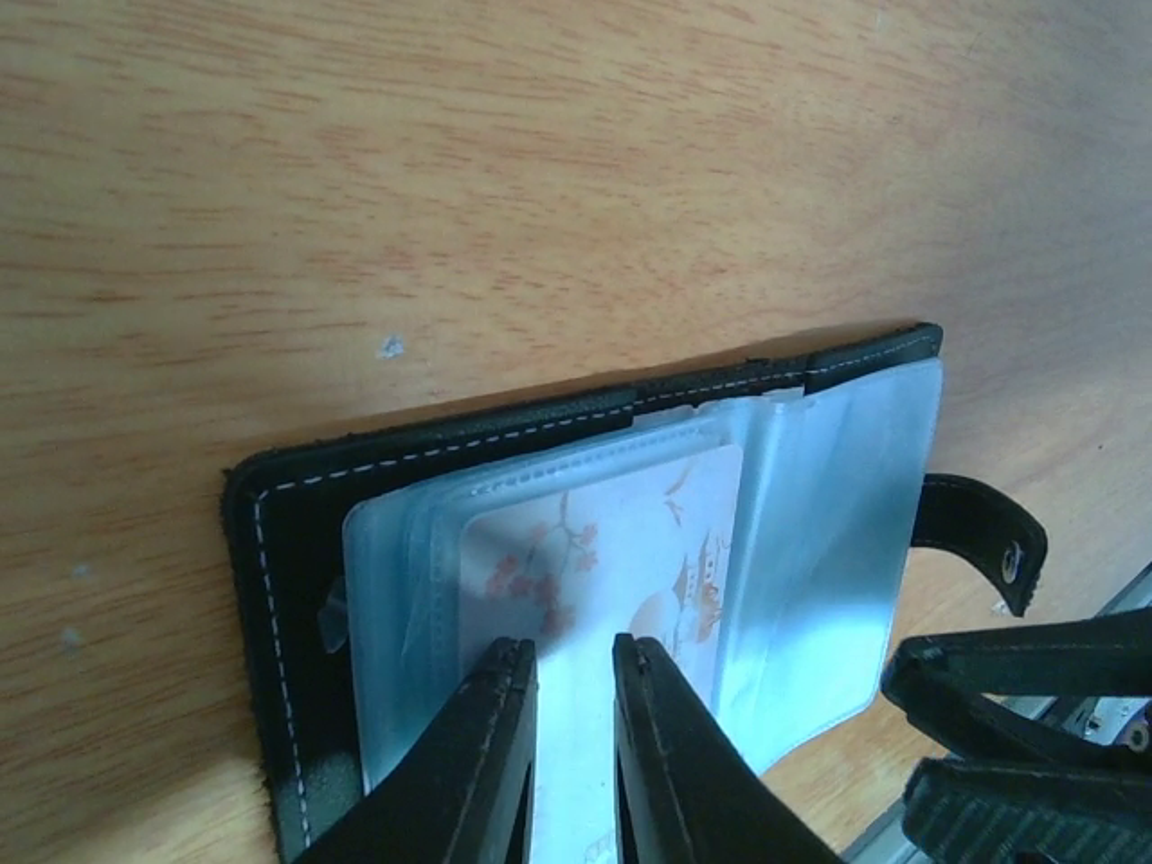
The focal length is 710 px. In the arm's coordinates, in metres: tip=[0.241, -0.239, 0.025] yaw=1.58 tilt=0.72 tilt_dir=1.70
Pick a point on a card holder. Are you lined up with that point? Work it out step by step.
Card holder: at (290, 499)
Where the gripper would land if lowered straight down: (544, 651)
Error right in the picture: about -0.029 m
Error up in the picture: about 0.031 m
Picture right, in the arm's axes = (cos(yaw), sin(yaw)) = (cos(1.58), sin(1.58)) = (-0.009, 1.000)
Picture up, in the arm's axes = (-sin(yaw), cos(yaw)) = (-1.000, -0.009)
Move = error right * picture right + error up * picture up = -0.029 * (-0.009, 1.000) + 0.031 * (-1.000, -0.009) = (-0.031, -0.029) m
Goal = tip + move = (0.241, -0.239) + (-0.031, -0.029) = (0.210, -0.268) m
Distance to move = sqrt((-0.031)^2 + (-0.029)^2) = 0.042 m
Lined up (within 0.02 m)? 0.042 >= 0.02, so no
